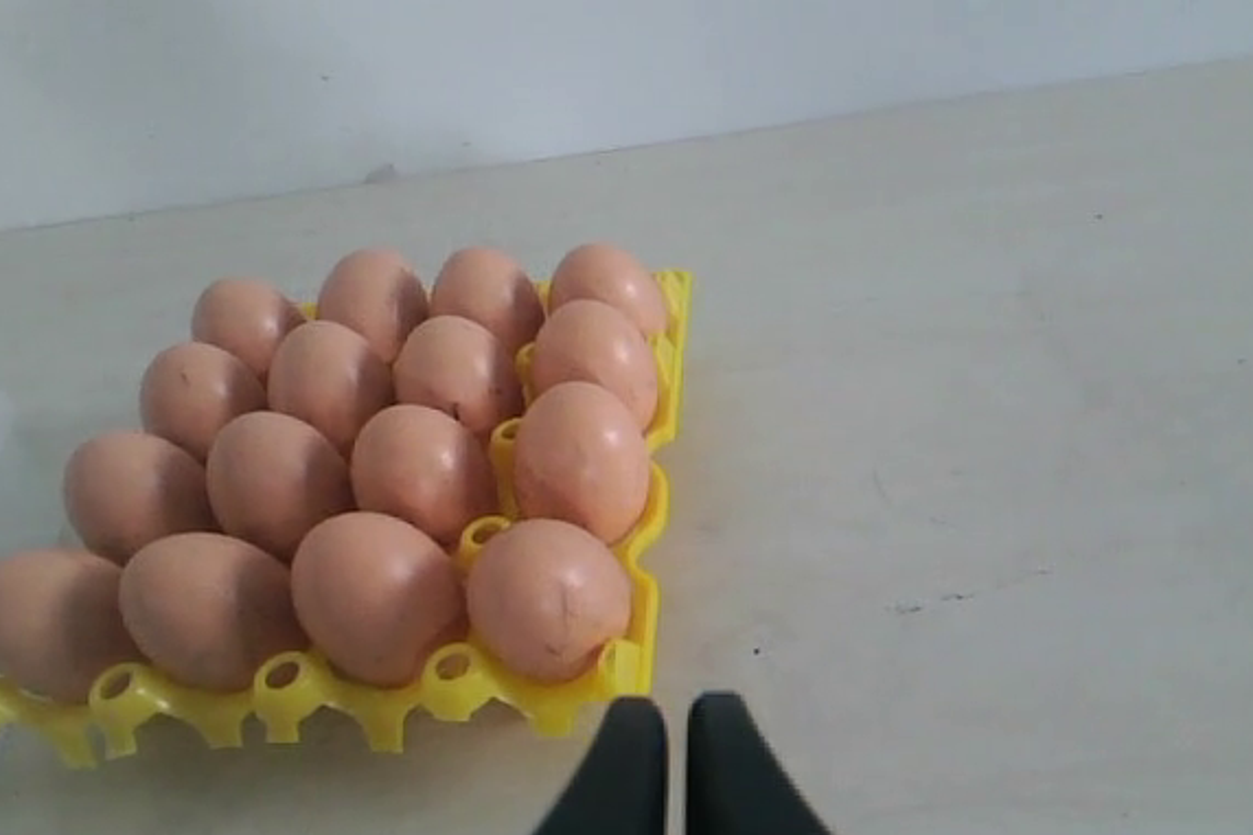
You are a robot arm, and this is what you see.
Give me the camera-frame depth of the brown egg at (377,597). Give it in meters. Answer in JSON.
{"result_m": 0.291}

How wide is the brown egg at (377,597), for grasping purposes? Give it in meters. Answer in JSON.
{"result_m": 0.041}

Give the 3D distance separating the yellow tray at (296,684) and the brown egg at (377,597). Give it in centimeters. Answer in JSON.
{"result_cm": 3.1}

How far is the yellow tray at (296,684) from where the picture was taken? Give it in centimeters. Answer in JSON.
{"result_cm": 29.0}

